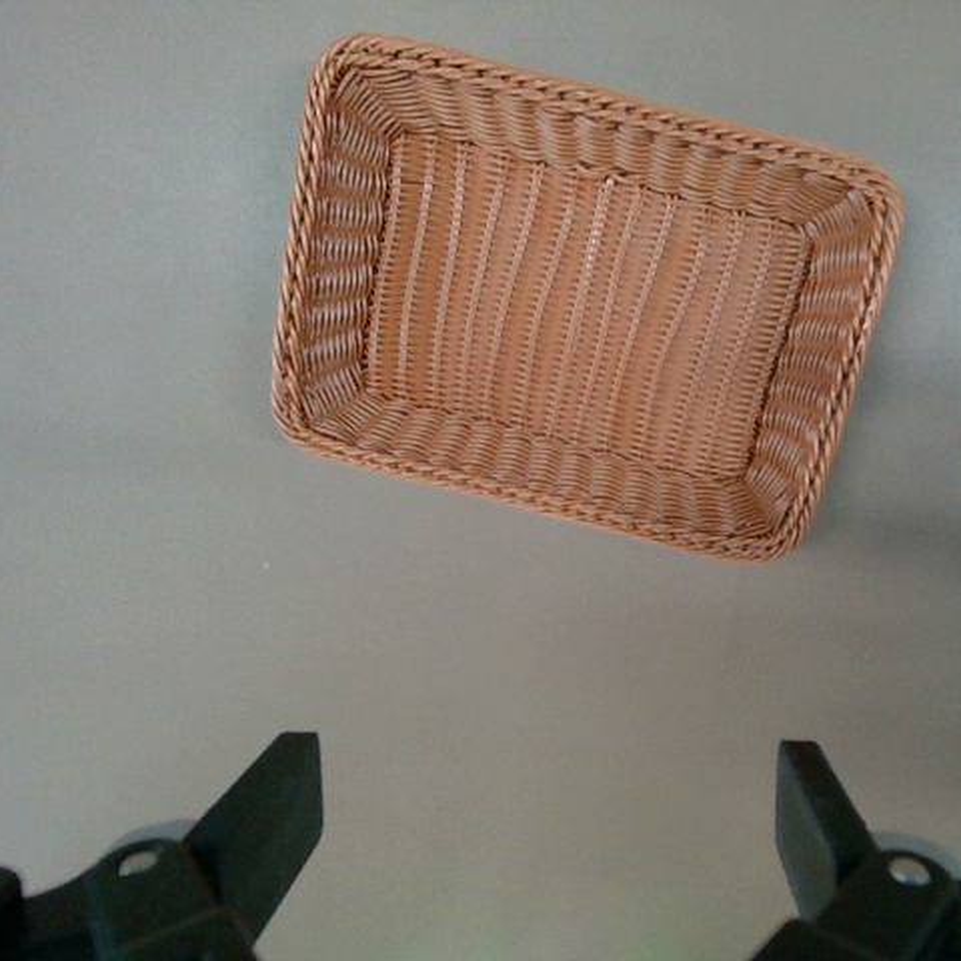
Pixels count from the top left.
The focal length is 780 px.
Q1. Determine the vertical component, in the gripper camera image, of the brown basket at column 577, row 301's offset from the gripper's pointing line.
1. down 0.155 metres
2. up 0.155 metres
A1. 2.

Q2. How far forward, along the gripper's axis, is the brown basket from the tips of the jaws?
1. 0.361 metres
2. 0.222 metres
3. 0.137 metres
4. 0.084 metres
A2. 1.

